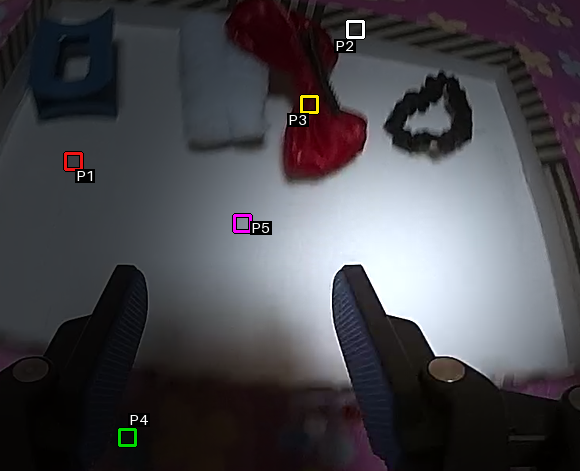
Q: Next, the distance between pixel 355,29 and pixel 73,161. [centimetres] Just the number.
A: 19.6
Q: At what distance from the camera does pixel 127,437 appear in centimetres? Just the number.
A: 18.2
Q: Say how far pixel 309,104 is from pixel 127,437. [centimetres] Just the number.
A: 18.4
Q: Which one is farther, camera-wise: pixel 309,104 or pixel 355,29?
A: pixel 355,29
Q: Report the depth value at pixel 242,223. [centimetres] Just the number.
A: 23.9
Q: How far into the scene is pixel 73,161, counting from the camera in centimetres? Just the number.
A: 23.4
